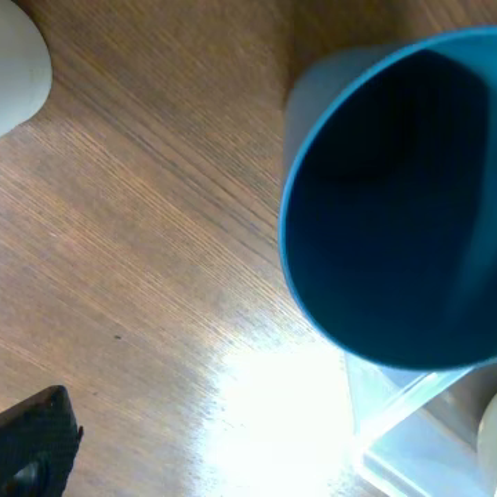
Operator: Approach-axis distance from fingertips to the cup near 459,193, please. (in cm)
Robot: 11.0 centimeters from the fingertips.
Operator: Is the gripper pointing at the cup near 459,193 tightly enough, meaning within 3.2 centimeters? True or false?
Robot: false
